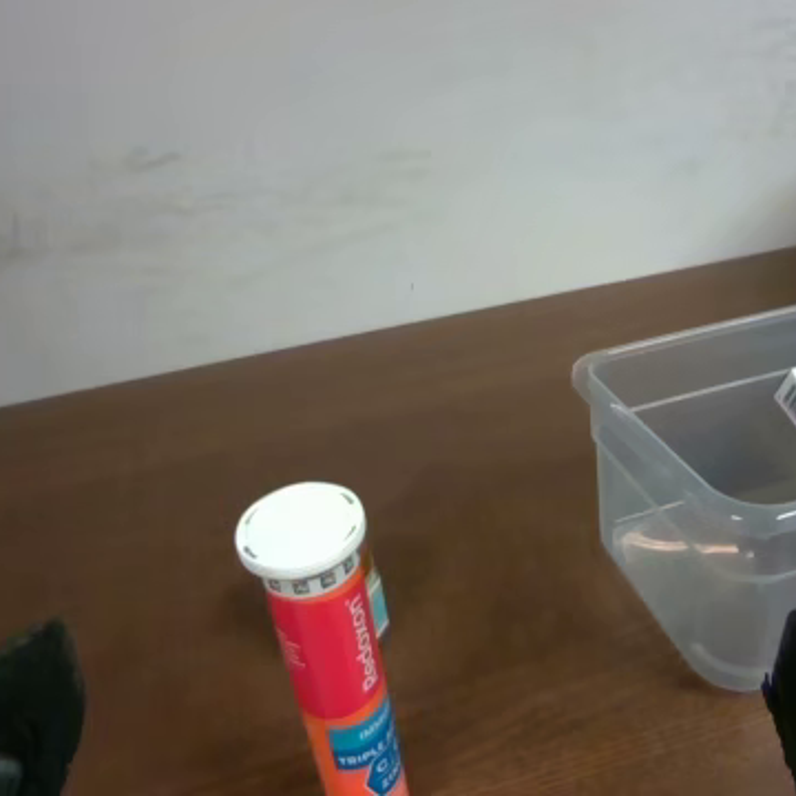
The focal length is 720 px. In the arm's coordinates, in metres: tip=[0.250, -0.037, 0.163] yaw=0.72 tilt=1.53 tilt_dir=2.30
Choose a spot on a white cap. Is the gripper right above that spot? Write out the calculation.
White cap: pixel (301, 529)
Going straight down, the gripper lands: below the image
Gap right in the image ≈ -0.037 m
Gap up in the image ≈ 0.078 m
Image right, in the arm's axes = (cos(yaw), sin(yaw)) = (cos(0.72), sin(0.72)) = (0.752, 0.659)
Image up, in the arm's axes = (-sin(yaw), cos(yaw)) = (-0.659, 0.752)
Move = gap right × image right + gap up × image up = -0.037 × (0.752, 0.659) + 0.078 × (-0.659, 0.752) = (-0.079, 0.034) m
Goal = tip + move = (0.250, -0.037) + (-0.079, 0.034) = (0.171, -0.003) m
Distance to move = √((-0.079)² + 0.034²) = 0.086 m
Lined up (within 0.02 m)? 0.086 ≥ 0.02, so no
